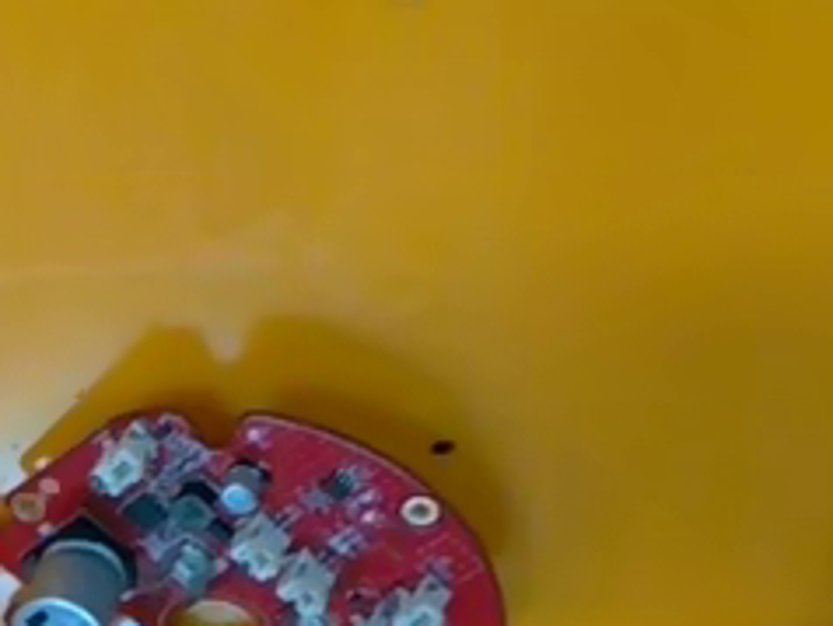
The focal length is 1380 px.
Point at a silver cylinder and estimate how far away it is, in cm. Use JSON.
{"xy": [71, 599], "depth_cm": 23.0}
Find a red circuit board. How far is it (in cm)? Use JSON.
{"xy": [372, 536], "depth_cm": 23.8}
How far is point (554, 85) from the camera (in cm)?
22.4
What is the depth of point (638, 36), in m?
0.221
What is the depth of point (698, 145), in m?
0.228
